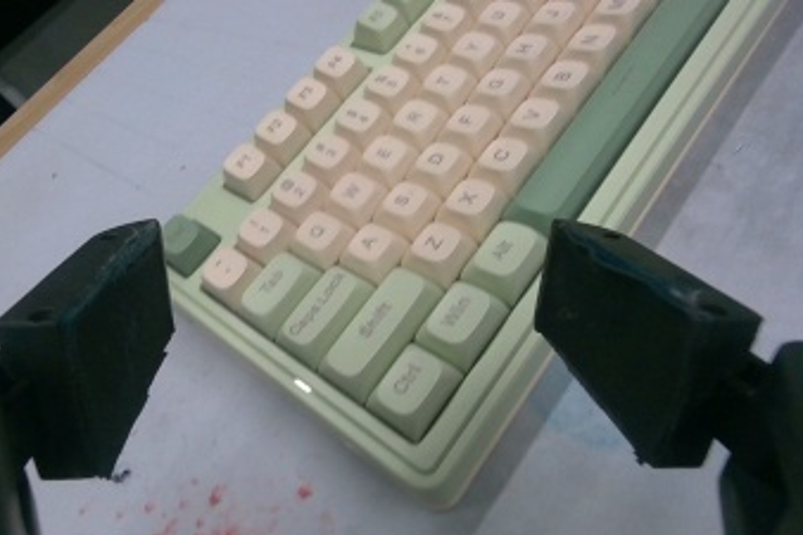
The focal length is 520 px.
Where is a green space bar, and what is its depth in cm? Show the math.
Position in the image: (566, 177)
Edge pixels: (595, 93), (637, 124)
Apparent size = √((637 - 595)² + (124 - 93)²) = 52 px
Real size ≈ 1.6 cm
Depth = focal length × real size / apparent size = 520 × 1.6 / 52 = 16.0 cm
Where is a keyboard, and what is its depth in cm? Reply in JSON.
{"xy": [500, 115], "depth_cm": 17.8}
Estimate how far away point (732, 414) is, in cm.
7.1
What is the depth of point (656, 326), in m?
0.076
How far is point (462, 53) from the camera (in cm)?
19.3
